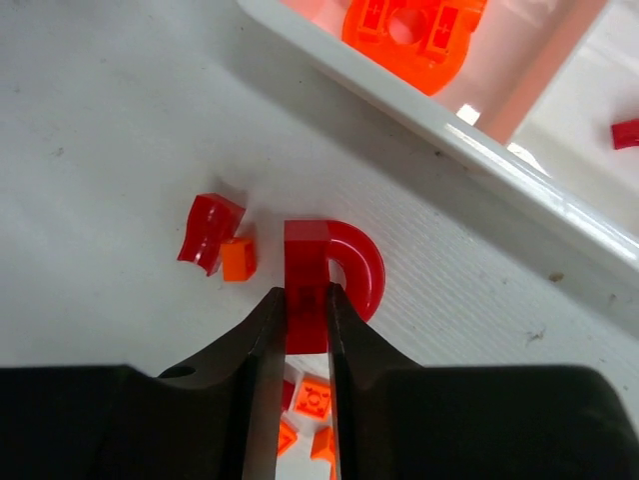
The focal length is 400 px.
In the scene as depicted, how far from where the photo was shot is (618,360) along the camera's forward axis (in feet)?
0.54

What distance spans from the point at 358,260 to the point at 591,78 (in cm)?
11.0

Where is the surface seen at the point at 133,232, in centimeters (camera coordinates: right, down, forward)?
(-8.4, -0.5, 17.5)

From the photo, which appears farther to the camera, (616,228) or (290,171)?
(290,171)

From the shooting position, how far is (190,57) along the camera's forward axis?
161 mm

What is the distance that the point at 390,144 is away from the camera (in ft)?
0.52

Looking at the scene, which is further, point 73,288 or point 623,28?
point 73,288

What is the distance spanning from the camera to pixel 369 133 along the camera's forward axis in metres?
0.16

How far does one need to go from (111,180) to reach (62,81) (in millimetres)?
46

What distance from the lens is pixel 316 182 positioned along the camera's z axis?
6.47 inches

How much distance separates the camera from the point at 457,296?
0.547 feet

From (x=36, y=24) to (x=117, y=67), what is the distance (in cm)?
3.9

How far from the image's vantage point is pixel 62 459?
30mm

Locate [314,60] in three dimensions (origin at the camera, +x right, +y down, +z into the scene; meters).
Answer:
(-0.002, -0.046, 0.100)

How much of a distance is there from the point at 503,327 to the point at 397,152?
0.09m

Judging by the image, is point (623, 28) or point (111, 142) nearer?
point (623, 28)

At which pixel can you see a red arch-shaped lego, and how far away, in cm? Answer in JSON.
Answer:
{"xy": [344, 262], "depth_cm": 15.7}

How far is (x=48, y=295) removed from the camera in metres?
0.18
